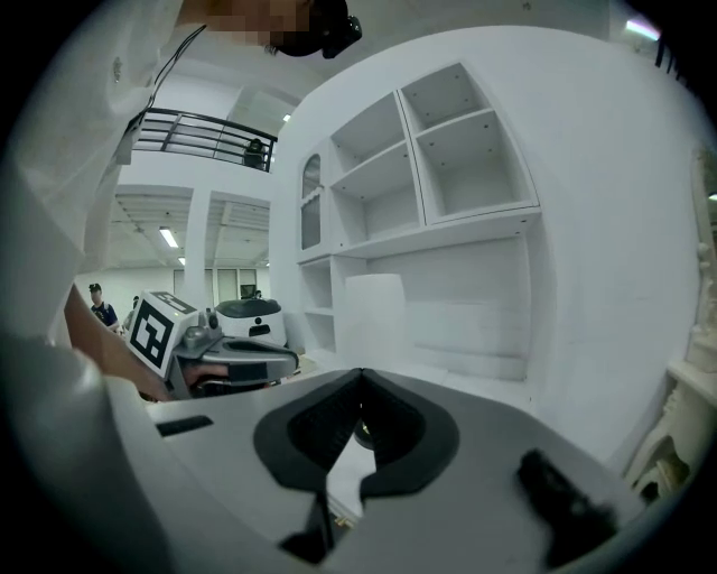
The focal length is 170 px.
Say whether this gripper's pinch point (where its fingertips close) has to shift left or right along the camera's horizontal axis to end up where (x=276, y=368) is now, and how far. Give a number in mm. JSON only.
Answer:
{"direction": "left", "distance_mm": 86}

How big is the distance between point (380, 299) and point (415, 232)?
0.914 feet

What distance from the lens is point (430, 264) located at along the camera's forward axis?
671 millimetres

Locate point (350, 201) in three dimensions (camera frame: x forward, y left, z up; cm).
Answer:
(79.9, 5.2, 42.6)

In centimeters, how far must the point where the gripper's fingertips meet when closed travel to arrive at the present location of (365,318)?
18.7

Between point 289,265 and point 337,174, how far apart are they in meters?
1.073

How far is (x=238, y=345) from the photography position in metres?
0.190

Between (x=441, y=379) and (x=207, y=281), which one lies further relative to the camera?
(x=207, y=281)

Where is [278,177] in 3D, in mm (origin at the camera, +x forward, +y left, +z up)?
(1891, 1085, 1432)

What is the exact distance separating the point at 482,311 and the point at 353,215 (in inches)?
27.96

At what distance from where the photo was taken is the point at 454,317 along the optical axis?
2.012 ft

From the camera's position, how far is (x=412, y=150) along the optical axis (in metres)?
0.442

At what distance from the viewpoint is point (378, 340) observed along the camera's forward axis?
0.282m

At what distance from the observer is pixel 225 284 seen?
4203 mm

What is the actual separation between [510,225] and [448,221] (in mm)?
182

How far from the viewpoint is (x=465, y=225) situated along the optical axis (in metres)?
0.391

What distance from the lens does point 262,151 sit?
2208mm

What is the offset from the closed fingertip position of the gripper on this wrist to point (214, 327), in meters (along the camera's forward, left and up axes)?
(0.069, 0.182, -0.001)

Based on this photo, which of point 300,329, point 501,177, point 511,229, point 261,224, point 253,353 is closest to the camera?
point 253,353

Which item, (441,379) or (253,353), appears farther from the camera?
(441,379)

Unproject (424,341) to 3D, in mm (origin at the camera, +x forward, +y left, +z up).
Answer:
(699, -279, -244)

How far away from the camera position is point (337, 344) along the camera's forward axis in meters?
0.718

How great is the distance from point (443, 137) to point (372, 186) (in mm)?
383

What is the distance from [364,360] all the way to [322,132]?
1807 mm

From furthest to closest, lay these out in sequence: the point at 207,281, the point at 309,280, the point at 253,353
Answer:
the point at 207,281
the point at 309,280
the point at 253,353

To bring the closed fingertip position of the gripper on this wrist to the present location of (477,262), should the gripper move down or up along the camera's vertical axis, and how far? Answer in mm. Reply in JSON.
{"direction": "up", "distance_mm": 138}

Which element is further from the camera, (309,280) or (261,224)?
(261,224)
